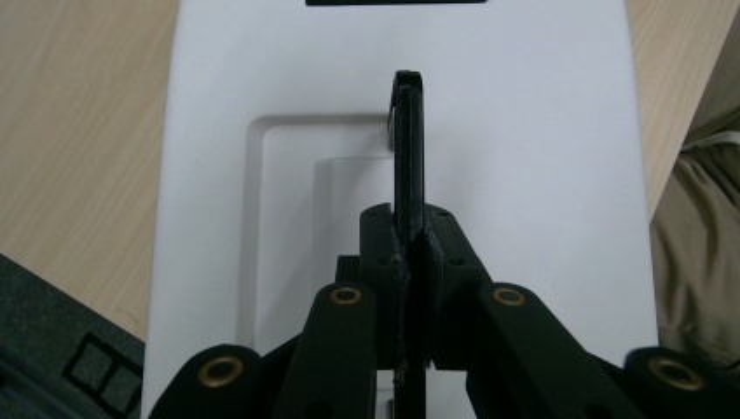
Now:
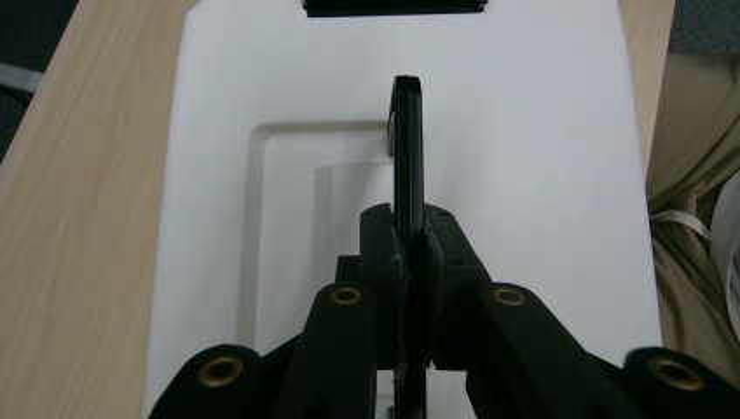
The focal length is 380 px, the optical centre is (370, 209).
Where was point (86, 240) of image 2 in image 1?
[86, 18]
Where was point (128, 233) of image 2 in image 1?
[133, 17]
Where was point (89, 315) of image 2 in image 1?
[76, 93]
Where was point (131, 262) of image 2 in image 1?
[131, 47]
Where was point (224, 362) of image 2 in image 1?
on the gripper
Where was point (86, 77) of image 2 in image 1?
out of view
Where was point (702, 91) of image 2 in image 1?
out of view
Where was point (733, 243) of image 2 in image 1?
out of view
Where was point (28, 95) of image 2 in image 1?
out of view
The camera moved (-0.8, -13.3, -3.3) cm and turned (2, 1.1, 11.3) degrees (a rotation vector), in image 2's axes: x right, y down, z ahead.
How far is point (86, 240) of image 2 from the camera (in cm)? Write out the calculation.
Match in image 1: (86, 18)
Lens distortion: small
Corrected for the turn = (86, 18) rotated by (-2, -1.1, -11.3) degrees = (48, 91)
Parallax in y = 91 - 240 = -149 px
Pixels from centre = 91 - 209 = -118 px
Depth = (focal length * move down - pixels from centre * move ahead) / parallax = (380 * (-13.3) - (-118) * (-3.3)) / (-149) = (-5054 - 389.4) / (-149) = -5443.4 / (-149) = 36.5 cm
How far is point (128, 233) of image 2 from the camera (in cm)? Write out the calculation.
Match in image 1: (133, 17)
Lens distortion: small
Corrected for the turn = (133, 17) rotated by (-2, -1.1, -11.3) degrees = (94, 81)
Parallax in y = 81 - 233 = -152 px
Pixels from centre = 81 - 209 = -128 px
Depth = (focal length * move down - pixels from centre * move ahead) / parallax = (380 * (-13.3) - (-128) * (-3.3)) / (-152) = (-5054 - 422.4) / (-152) = -5476.4 / (-152) = 36.0 cm
